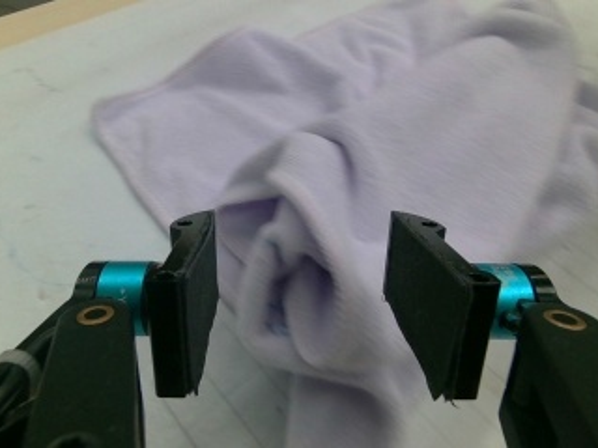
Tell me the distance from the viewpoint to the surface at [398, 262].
0.104 meters

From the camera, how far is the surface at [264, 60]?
0.292 meters

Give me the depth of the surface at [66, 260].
0.190 meters

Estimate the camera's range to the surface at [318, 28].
0.331 meters

